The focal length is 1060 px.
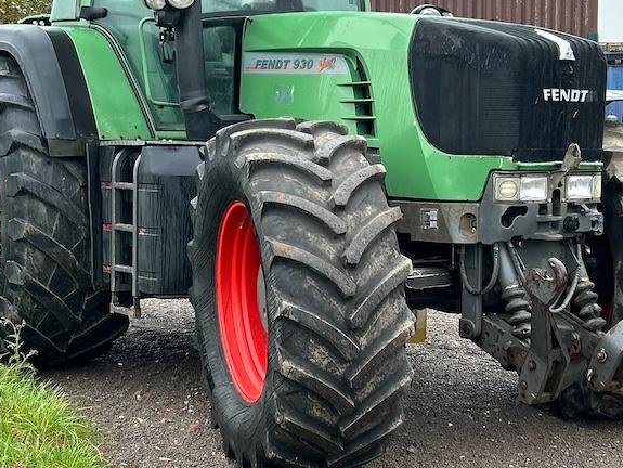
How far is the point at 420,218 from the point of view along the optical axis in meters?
4.69

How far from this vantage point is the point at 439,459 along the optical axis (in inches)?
187

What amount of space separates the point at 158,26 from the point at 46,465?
2407 millimetres

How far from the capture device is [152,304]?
842 centimetres

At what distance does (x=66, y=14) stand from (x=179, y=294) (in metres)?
2.10

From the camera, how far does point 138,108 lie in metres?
5.80

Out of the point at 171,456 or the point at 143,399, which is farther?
the point at 143,399

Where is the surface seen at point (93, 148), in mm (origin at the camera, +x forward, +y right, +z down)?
(5716, -1175, -459)

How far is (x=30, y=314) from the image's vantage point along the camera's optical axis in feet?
19.0

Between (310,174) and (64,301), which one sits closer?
(310,174)

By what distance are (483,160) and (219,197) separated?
117cm

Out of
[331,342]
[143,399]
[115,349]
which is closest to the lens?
[331,342]

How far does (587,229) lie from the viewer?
16.1 feet

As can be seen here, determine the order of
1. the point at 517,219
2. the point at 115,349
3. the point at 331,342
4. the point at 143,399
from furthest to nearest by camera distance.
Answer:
the point at 115,349 → the point at 143,399 → the point at 517,219 → the point at 331,342

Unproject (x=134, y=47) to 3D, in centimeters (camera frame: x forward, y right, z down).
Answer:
(586, -98, -104)

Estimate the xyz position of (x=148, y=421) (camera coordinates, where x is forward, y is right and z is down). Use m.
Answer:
(5.33, -0.81, 0.94)

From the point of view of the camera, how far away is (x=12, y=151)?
5725 millimetres

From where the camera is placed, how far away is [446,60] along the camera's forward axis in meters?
4.69

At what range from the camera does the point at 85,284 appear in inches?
230

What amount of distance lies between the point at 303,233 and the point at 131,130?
2.05 m

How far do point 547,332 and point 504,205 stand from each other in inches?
24.8

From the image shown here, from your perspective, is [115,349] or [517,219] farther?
[115,349]

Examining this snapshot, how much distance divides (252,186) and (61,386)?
2450mm
